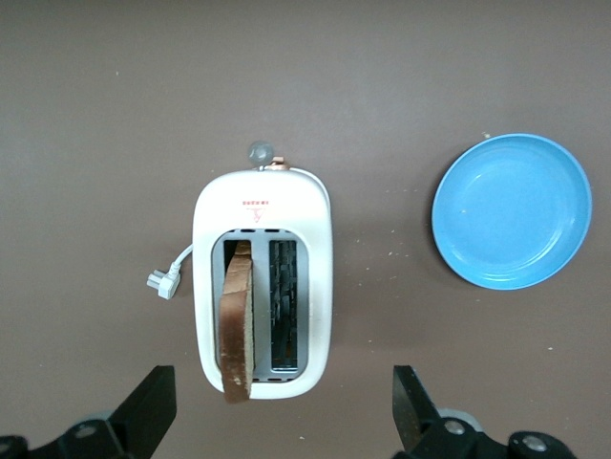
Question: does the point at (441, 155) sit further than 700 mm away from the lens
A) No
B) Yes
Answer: A)

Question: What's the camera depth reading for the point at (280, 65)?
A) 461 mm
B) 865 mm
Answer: A)

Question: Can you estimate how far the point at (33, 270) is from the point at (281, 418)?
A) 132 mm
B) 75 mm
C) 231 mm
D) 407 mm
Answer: D)

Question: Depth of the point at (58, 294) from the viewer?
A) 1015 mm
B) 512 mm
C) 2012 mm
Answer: B)

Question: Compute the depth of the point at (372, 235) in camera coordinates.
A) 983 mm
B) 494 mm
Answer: B)

